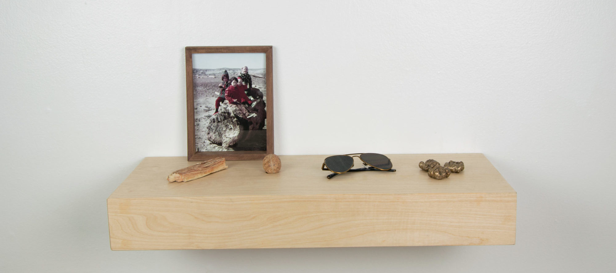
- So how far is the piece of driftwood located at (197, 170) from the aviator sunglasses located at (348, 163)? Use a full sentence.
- The aviator sunglasses located at (348, 163) lies at a distance from the piece of driftwood located at (197, 170) of about 25.5 cm.
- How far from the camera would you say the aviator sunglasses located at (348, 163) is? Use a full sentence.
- The camera sees the aviator sunglasses located at (348, 163) at a depth of 84.5 cm.
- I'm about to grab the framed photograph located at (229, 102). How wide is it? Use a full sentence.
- The framed photograph located at (229, 102) is roughly 15.8 cm across.
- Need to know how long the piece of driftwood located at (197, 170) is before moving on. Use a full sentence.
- In the real world, the longest dimension of the piece of driftwood located at (197, 170) is about 10.0 cm.
